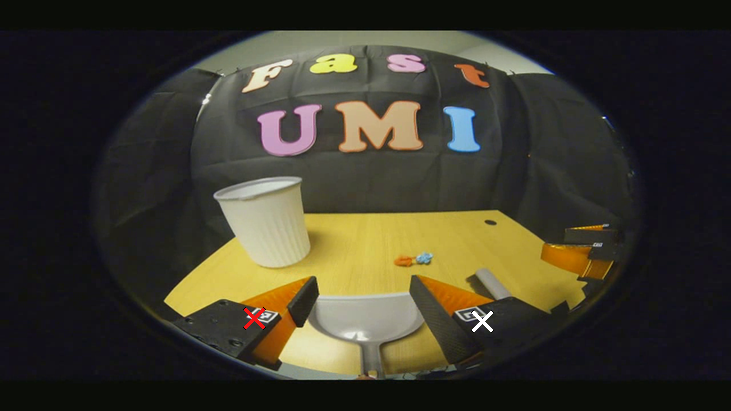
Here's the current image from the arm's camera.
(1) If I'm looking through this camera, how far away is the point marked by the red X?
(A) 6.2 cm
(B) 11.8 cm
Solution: (A) 6.2 cm
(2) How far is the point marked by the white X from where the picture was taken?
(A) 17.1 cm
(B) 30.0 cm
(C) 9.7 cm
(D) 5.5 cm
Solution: (D) 5.5 cm
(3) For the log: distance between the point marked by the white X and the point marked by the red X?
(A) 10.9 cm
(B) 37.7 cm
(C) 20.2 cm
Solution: (A) 10.9 cm
